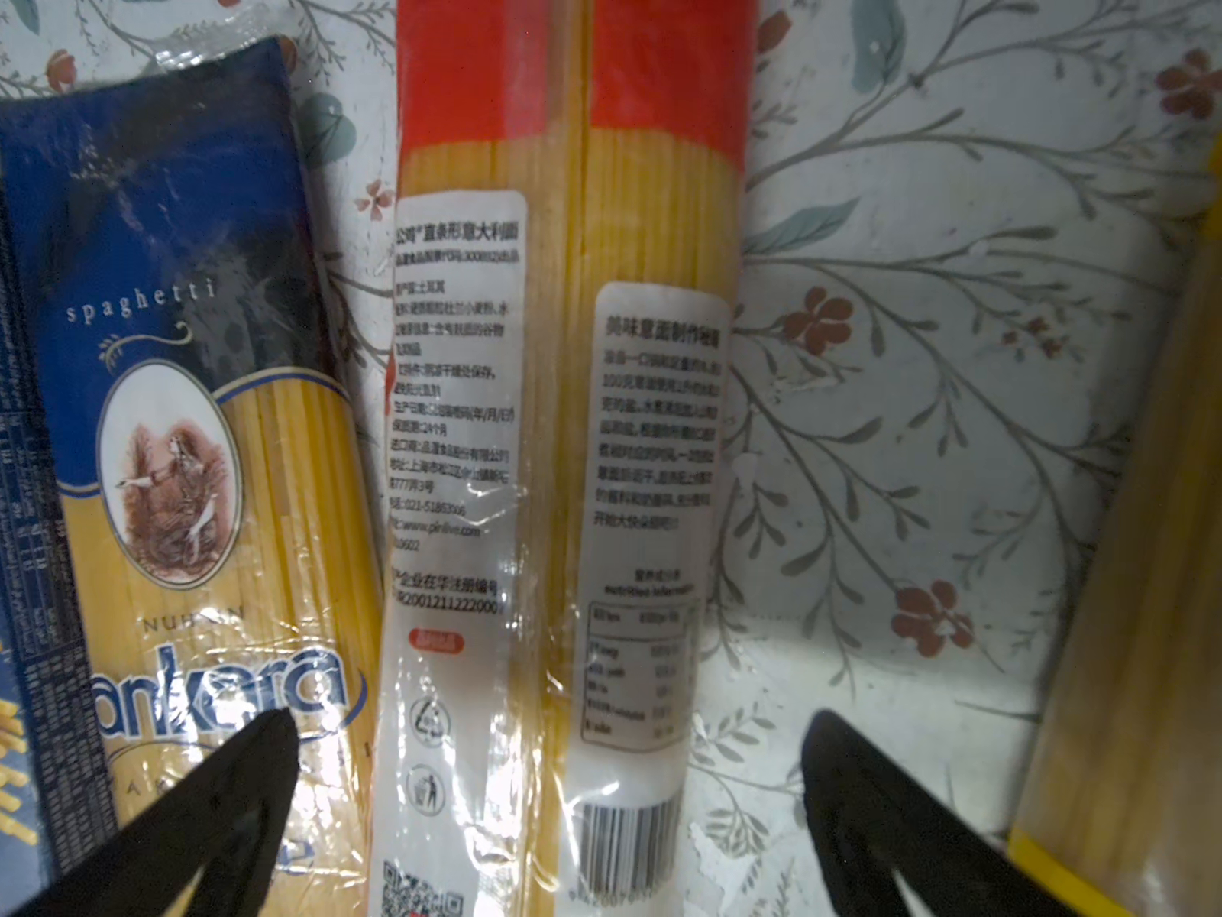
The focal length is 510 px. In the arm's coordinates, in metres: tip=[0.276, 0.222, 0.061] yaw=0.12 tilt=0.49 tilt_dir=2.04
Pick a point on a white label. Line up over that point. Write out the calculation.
White label: pixel (461, 231)
Going straight down, the gripper lands at: (559, 689)
Offset right in the picture ~ -0.021 m
Offset up in the picture ~ 0.095 m
Picture right, in the arm's axes = (cos(yaw), sin(yaw)) = (cos(0.12), sin(0.12)) = (0.993, 0.120)
Picture up, in the arm's axes = (-sin(yaw), cos(yaw)) = (-0.120, 0.993)
Move = offset right * picture right + offset up * picture up = -0.021 * (0.993, 0.120) + 0.095 * (-0.120, 0.993) = (-0.032, 0.092) m
Target = tip + move = (0.276, 0.222) + (-0.032, 0.092) = (0.244, 0.314) m
Distance to move = sqrt((-0.032)**2 + 0.092**2) = 0.097 m
Lined up to begin with (within 0.02 m)? 0.097 >= 0.02, so no
